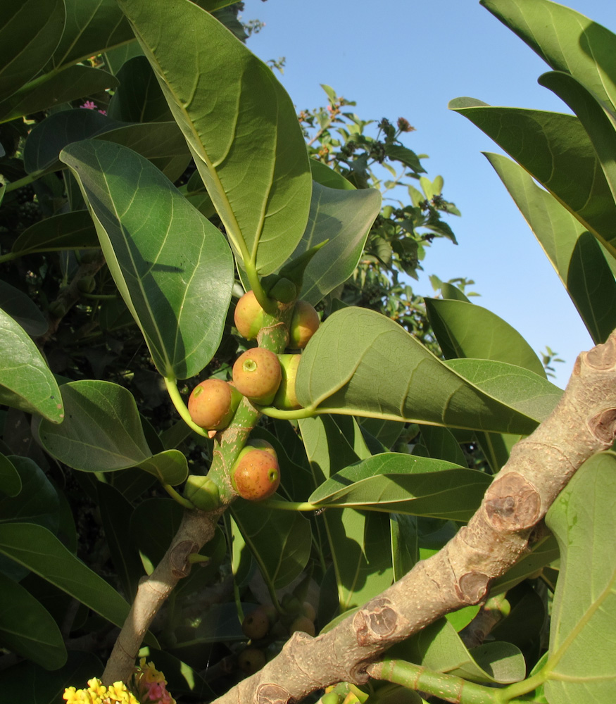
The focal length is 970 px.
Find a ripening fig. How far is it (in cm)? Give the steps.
Position in the image: (258, 375)
Edges: (253, 348), (261, 405)
Size in pixels = √((261 - 253)² + (405 - 348)²) = 58 px
Physical size ≈ 2.1 cm
Distance = focal length × physical size / size in pixels = 970 × 2.1 / 58 = 35.1 cm
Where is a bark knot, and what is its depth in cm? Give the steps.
Position in the image: (512, 503)
Edges: (501, 476), (523, 528)
Size in pixels = √((523 - 501)² + (528 - 476)²) = 56 px
Physical size ≈ 1.7 cm
Distance = focal length × physical size / size in pixels = 970 × 1.7 / 56 = 29.4 cm
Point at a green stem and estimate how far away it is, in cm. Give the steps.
Position in the image: (288, 413)
Edges: (255, 407), (317, 413)
Size in pixels = √((317 - 255)² + (413 - 407)²) = 62 px
Physical size ≈ 2.3 cm
Distance = focal length × physical size / size in pixels = 970 × 2.3 / 62 = 36.0 cm
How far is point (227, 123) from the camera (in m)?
0.33
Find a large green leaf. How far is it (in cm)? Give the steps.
Position in the image: (412, 379)
Edges: (303, 355), (552, 404)
Size in pixels = √((552 - 303)² + (404 - 355)²) = 254 px
Physical size ≈ 8.3 cm
Distance = focal length × physical size / size in pixels = 970 × 8.3 / 254 = 31.7 cm
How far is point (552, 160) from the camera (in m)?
0.33
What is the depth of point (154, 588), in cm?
36.0
